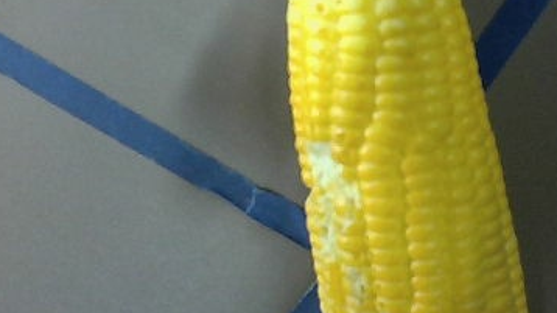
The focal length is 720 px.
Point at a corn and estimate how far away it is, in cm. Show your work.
Pixel: (409, 218)
Opposite edges: (300, 152), (487, 122)
Size in pixels = √((487 − 300)² + (152 − 122)²) = 189 px
Real size ≈ 4.3 cm
Distance from the camera = focal length × real size / size in pixels = 720 × 4.3 / 189 = 16.4 cm
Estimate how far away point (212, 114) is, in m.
0.196
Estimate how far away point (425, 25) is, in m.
0.151
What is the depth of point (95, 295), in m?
0.210
